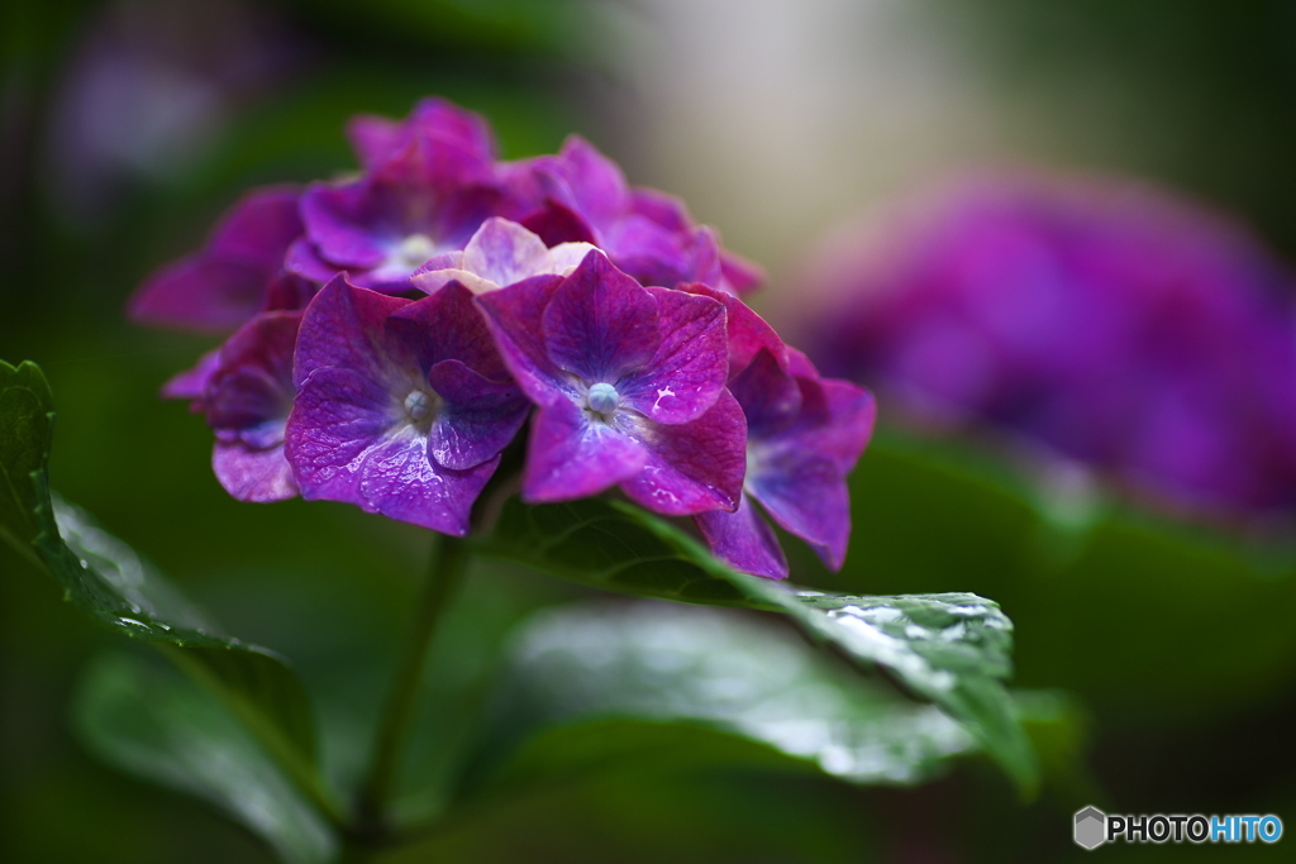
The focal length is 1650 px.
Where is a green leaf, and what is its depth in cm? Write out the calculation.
Position in the image: (856, 628)
Edges: (505, 510), (1011, 701)
Apparent size = √((1011 - 505)² + (701 - 510)²) = 541 px
Physical size ≈ 7.8 cm
Distance from the camera = focal length · physical size / apparent size = 1650 · 7.8 / 541 = 23.8 cm
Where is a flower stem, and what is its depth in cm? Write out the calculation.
Position in the image: (406, 691)
Edges: (362, 841), (452, 538)
Apparent size = √((452 - 362)² + (841 - 538)²) = 316 px
Physical size ≈ 5.6 cm
Distance from the camera = focal length · physical size / apparent size = 1650 · 5.6 / 316 = 29.2 cm
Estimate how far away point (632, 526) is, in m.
0.246
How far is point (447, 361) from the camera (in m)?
0.245
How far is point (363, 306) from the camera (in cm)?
24.9
